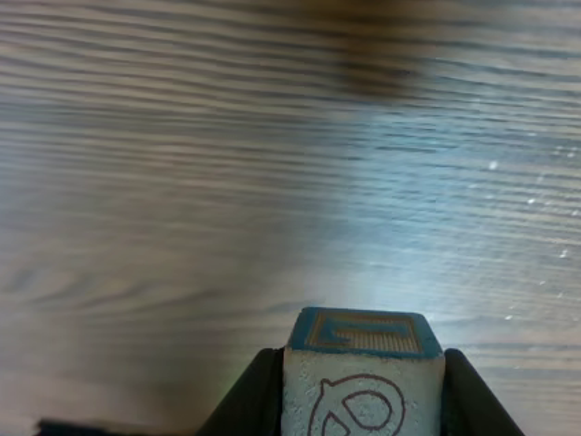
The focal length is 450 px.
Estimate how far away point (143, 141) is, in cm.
15.2
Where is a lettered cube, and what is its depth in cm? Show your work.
Pixel: (365, 361)
Edges: (284, 384), (440, 390)
Apparent span = √((440 - 284)² + (390 - 384)²) = 156 px
Actual span ≈ 2.9 cm
Distance = focal length × actual span / apparent span = 450 × 2.9 / 156 = 8.4 cm
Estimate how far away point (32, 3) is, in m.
0.124
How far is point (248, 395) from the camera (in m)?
0.072
